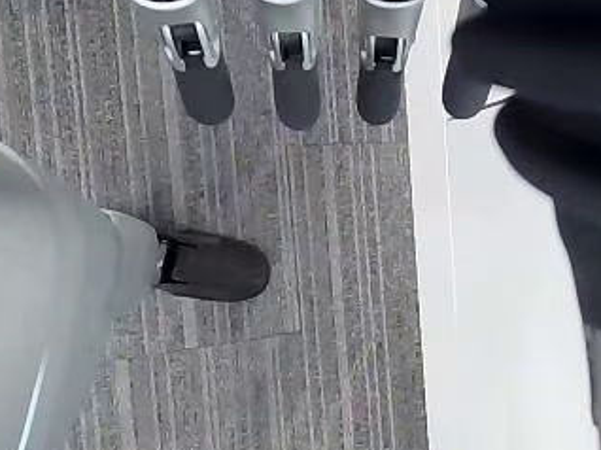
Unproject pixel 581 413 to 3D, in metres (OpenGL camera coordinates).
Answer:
(0.193, -0.130, -0.378)

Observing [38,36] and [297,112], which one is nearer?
[297,112]

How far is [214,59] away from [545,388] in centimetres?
36.4

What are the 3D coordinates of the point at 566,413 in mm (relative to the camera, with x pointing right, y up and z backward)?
(191, -136, -397)

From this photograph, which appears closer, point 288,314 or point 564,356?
point 564,356

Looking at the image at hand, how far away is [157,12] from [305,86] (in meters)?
0.090

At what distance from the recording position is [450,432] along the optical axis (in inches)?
24.27

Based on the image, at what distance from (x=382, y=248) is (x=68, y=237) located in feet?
1.469

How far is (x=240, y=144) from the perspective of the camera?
0.608 metres

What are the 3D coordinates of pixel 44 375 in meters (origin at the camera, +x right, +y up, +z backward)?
(-0.087, -0.051, -0.221)

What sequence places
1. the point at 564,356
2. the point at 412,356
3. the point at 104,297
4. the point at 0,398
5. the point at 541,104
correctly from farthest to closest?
the point at 412,356 → the point at 564,356 → the point at 104,297 → the point at 0,398 → the point at 541,104

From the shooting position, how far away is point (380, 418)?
668 millimetres

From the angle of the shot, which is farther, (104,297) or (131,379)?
(131,379)

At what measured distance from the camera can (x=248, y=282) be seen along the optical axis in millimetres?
616

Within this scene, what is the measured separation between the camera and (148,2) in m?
0.137

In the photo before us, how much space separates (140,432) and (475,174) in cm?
41.4

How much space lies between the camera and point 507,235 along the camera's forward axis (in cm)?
45.6

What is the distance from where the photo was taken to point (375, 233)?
64.9 cm

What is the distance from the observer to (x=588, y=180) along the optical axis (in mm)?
68

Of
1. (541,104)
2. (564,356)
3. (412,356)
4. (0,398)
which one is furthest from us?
(412,356)

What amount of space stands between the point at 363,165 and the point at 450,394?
0.266 metres

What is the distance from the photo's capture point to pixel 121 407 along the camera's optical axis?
0.610 meters

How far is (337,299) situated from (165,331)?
17.8 centimetres
